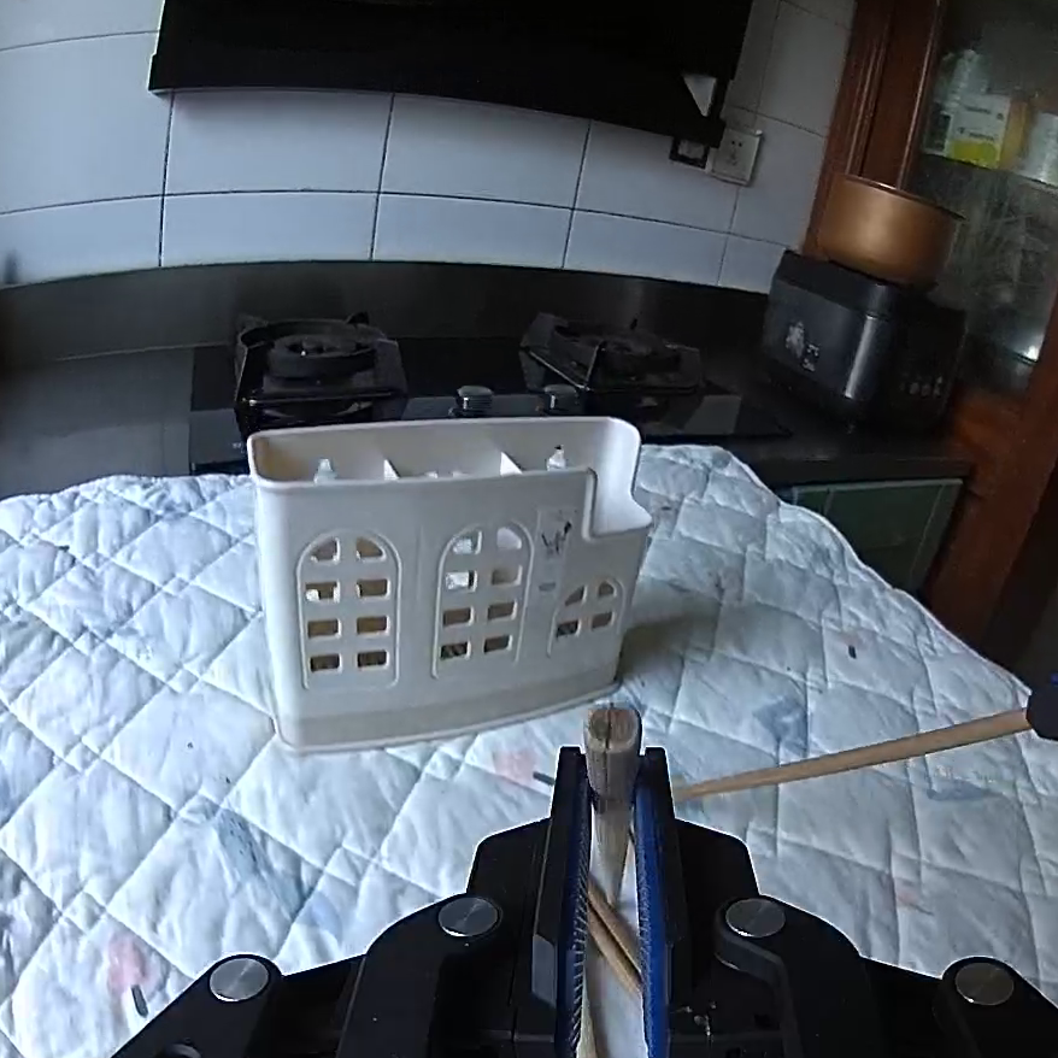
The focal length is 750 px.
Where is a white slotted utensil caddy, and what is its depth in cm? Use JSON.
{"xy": [450, 572], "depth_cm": 31.6}
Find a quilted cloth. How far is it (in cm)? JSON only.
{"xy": [109, 823], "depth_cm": 26.6}
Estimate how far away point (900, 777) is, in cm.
39.9
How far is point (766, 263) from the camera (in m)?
1.354
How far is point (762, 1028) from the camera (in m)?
0.063
